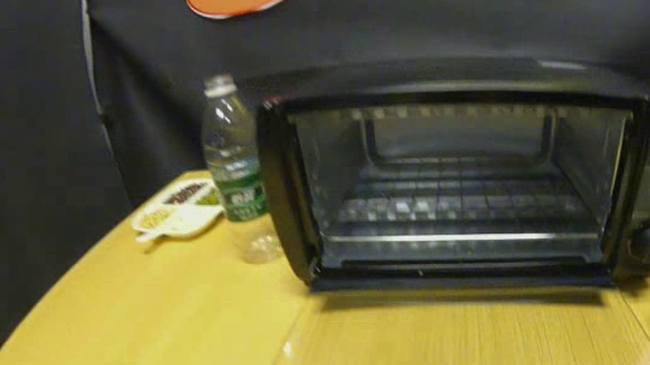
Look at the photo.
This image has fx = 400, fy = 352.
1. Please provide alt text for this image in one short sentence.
A black toaster oven stands beside a clear plastic bottle and a white divided dish.
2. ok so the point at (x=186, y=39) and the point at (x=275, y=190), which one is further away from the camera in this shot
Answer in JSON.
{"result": "point at (x=186, y=39)"}
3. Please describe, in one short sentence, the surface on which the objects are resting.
The objects are resting on a light yellowish wooden table.
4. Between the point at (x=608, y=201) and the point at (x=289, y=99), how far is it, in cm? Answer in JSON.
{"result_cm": 25.1}
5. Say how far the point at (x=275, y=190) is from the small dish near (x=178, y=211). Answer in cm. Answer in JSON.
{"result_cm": 29.3}
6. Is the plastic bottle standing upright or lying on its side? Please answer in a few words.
Standing upright
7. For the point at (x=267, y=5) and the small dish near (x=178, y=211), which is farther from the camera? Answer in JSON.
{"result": "point at (x=267, y=5)"}
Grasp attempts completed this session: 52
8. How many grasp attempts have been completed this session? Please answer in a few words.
52 grasp attempts
